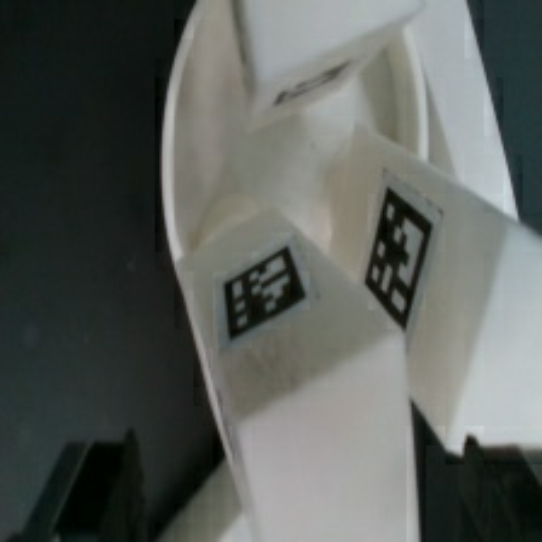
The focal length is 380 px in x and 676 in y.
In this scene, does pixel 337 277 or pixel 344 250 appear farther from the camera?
pixel 344 250

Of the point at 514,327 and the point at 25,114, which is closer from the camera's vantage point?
the point at 514,327

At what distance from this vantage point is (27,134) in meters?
0.150

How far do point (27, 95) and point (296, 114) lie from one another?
0.104 m

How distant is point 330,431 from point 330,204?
97 mm

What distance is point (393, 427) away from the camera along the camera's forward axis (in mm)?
80

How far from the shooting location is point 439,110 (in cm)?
14.7

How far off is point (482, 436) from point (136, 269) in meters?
0.135

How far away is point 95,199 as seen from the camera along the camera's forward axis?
15.9 centimetres

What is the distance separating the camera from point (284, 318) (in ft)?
0.297

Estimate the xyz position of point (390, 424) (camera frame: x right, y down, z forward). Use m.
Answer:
(0.024, 0.018, 0.080)

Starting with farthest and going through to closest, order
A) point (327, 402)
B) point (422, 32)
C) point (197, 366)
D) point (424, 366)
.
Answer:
1. point (197, 366)
2. point (422, 32)
3. point (424, 366)
4. point (327, 402)

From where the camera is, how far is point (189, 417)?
18.6 centimetres

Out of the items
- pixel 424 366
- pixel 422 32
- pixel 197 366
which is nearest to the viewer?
pixel 424 366

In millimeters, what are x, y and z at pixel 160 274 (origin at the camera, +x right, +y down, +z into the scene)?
(-51, 2, 170)

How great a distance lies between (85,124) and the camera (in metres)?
0.153

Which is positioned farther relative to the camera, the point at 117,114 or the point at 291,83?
the point at 117,114

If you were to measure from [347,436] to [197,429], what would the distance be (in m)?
0.125

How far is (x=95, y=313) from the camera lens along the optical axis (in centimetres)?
16.8

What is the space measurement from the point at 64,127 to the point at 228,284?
0.089 meters

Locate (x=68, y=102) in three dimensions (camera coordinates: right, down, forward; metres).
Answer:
(-0.081, -0.036, 0.151)

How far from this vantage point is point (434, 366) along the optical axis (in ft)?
0.337

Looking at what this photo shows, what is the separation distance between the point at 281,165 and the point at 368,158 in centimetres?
4.1
